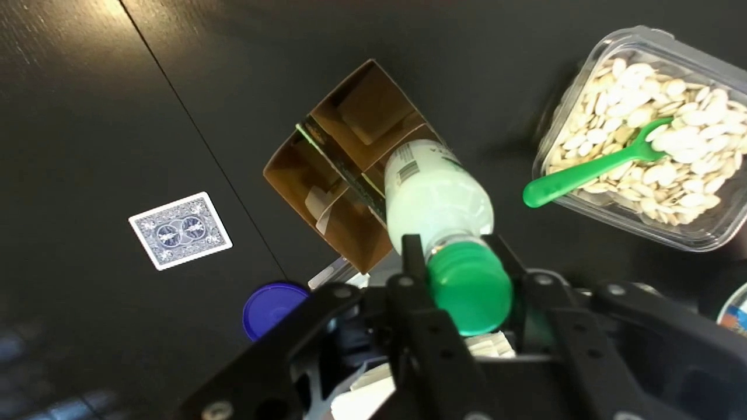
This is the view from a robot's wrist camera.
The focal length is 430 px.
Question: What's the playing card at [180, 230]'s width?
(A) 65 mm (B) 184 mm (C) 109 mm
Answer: A

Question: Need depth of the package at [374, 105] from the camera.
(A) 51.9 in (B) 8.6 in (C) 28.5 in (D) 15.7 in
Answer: D

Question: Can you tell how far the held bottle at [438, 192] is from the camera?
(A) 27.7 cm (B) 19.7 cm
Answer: B

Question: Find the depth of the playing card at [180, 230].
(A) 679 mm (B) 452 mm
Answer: B

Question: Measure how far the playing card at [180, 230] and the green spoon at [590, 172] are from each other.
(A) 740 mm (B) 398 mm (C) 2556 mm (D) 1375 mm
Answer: B

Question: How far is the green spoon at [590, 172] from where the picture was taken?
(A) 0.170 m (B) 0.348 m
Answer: B

